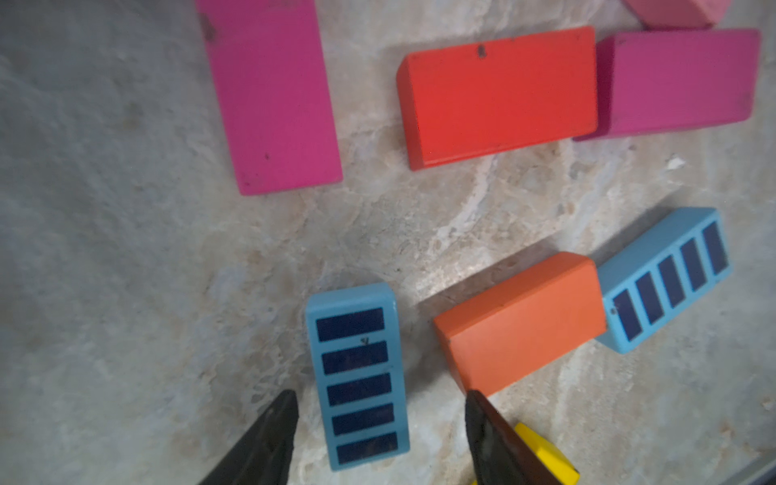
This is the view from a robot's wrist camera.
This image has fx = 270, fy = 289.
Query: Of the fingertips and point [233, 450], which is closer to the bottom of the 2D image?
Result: Point [233, 450].
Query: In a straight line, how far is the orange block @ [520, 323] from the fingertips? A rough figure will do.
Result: approx 6 cm
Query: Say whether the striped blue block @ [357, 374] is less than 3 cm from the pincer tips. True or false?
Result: True.
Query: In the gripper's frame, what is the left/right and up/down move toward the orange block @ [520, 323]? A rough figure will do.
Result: Right: 5 cm / up: 2 cm.
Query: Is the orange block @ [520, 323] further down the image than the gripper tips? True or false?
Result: False.
